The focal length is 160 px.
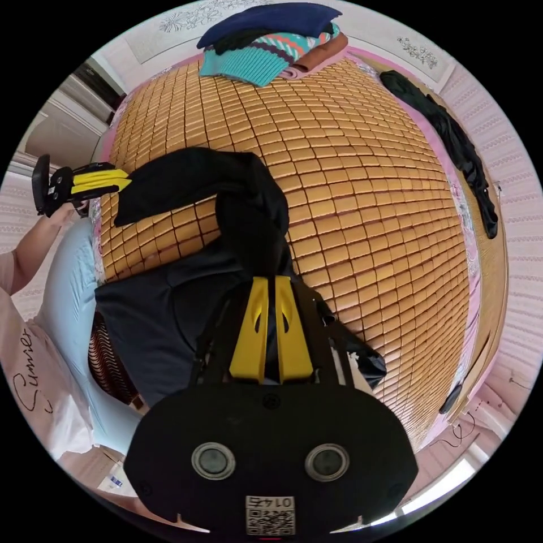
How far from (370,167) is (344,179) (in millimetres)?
62

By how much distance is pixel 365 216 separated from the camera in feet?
0.667

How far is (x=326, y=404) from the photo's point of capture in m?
0.042

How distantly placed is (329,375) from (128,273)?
29.9cm

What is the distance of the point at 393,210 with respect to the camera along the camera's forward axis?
8.00 inches

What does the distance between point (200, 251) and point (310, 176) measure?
7.19 inches

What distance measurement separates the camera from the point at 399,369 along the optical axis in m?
0.231

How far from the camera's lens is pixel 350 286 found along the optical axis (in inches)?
8.35

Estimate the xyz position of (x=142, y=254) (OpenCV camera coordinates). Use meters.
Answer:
(-0.200, -0.034, 0.197)

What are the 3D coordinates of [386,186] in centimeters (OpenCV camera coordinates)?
(19.2, -15.0, 19.8)

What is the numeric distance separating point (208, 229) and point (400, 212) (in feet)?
1.011

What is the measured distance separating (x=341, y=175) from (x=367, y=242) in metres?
0.107

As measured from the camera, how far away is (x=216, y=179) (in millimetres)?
182

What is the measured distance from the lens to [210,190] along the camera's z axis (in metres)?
0.184

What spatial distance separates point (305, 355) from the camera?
0.213 feet

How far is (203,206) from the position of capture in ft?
0.632

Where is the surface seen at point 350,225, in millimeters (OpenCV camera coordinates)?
(114, -72, 203)

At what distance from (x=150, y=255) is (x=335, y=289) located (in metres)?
0.277
